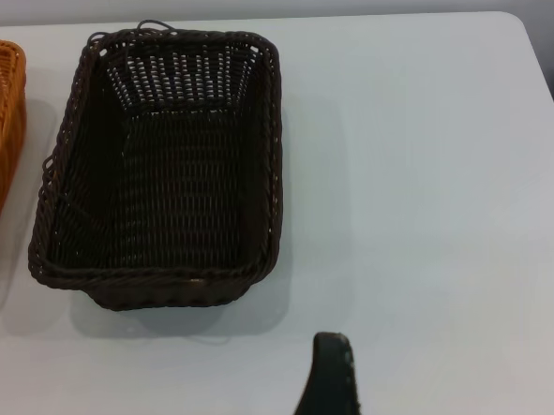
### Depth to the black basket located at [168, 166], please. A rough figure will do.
Depth: 60 cm.

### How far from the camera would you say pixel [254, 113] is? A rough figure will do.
Somewhere near 59 cm.

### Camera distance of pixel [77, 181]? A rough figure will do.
50 cm.

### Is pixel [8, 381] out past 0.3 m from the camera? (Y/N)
Y

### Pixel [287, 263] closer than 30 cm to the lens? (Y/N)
N

